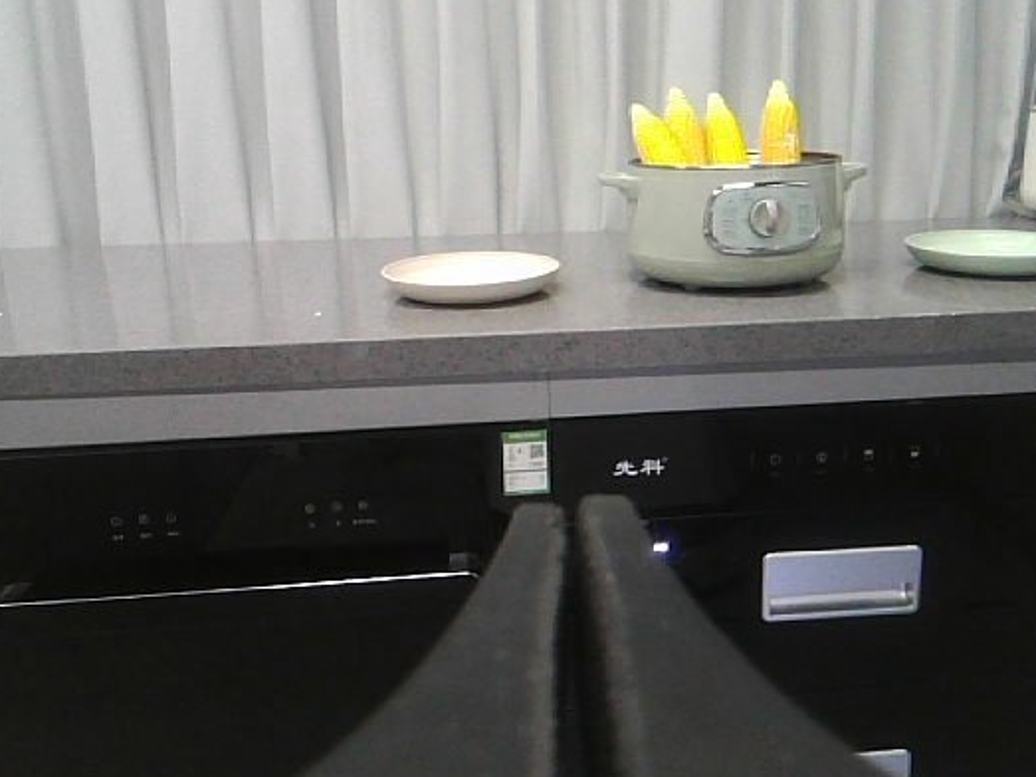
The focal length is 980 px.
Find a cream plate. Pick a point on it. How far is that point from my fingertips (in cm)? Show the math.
Where the fingertips would meet: at (571, 563), depth ≈ 12.0 cm
Cream plate: at (504, 280), depth ≈ 108.3 cm
Ahead = object depth - fingertip depth = 108.3 - 12.0 = 96.3 cm
Right of the fingertips ≈ -7.2 cm
Down from the fingertips ≈ -7.2 cm
Total distance = √(ahead² + right² + down²) = √(96.3² + (-7.2)² + (-7.2)²) = 96.8 cm
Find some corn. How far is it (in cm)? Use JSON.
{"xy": [781, 127], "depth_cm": 111.8}
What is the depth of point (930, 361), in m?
0.939
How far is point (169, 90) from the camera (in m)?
1.426
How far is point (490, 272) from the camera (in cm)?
112.2
